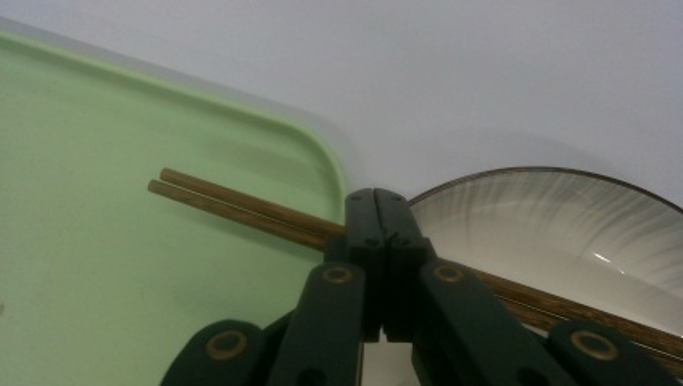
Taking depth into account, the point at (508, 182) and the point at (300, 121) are 8.2 cm apart.
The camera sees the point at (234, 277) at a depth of 13.9 cm.
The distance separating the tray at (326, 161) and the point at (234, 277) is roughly 5.9 cm.
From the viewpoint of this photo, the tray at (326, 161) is 13.7 cm away.
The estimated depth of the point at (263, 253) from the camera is 13.9 cm.
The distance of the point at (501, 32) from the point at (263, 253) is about 12.6 cm.
